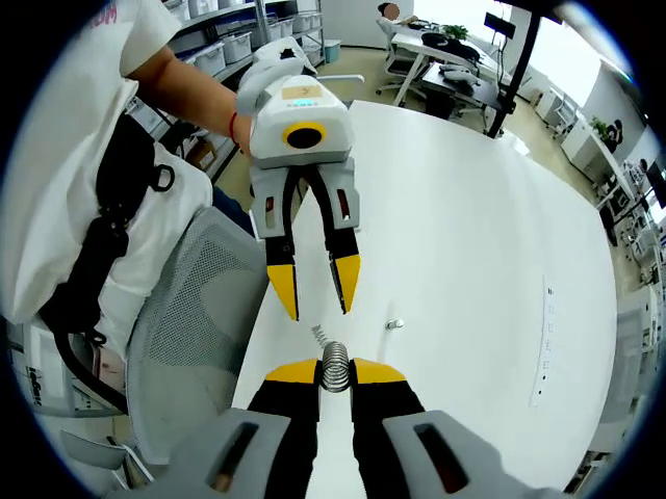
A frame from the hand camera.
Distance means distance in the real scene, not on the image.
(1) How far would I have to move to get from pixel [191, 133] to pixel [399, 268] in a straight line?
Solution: ~162cm
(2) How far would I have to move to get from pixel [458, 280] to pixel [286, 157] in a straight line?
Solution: ~34cm
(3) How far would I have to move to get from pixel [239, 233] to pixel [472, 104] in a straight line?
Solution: ~278cm
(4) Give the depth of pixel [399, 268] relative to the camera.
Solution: ~36cm
